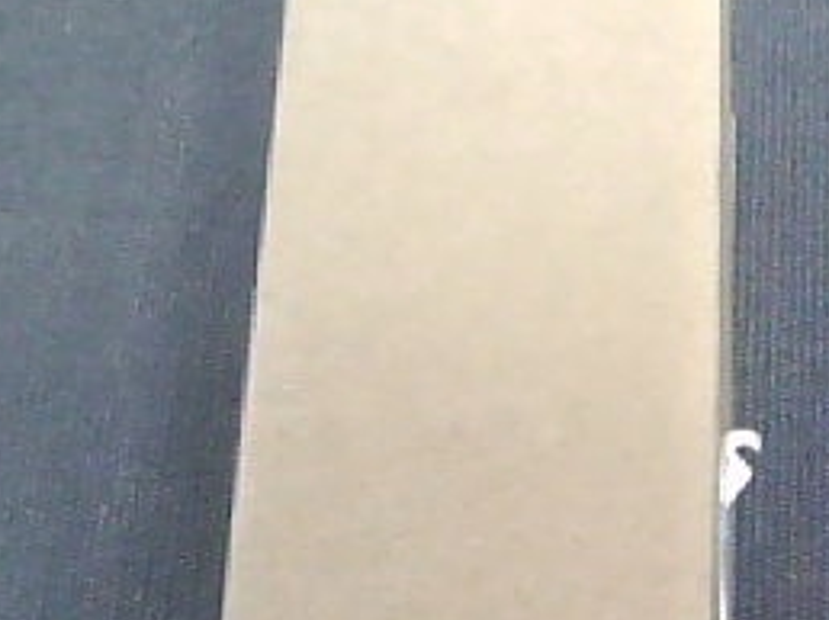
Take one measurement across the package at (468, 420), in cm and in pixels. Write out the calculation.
True size ≈ 5.3 cm
Opposite edges: (245, 419), (717, 423)
Size in the image = √((717 - 245)² + (423 - 419)²) = 472 px
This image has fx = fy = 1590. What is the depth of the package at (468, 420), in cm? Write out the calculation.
Depth = focal length · true size / size in the image = 1590 · 5.3 / 472 = 17.9 cm
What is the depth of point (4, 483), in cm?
32.9
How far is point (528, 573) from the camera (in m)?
0.17
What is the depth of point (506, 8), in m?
0.20
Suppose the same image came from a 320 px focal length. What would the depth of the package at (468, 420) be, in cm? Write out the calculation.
Depth = focal length · true size / size in the image = 320 · 5.3 / 472 = 3.6 cm
